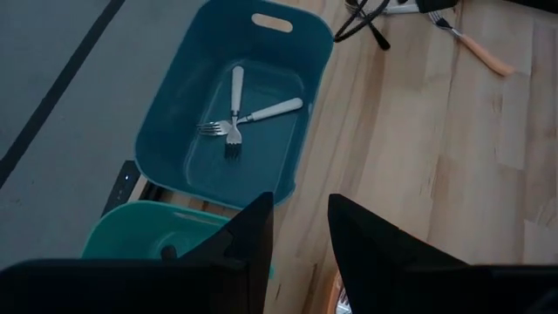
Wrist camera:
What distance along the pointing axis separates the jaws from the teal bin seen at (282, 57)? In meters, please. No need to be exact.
0.40 meters forward.

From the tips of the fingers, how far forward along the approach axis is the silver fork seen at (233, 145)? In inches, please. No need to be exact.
Estimated 12 inches.

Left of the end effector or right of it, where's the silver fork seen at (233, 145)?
I'm going with left.

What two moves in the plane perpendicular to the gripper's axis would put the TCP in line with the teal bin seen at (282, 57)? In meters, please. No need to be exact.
To center the teal bin seen at (282, 57) on the tool axis, the gripper moves 0.01 meters left and 0.06 meters up.

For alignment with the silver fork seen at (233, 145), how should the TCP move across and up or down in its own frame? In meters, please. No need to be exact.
Move the gripper 0.08 meters left and 0.07 meters down.

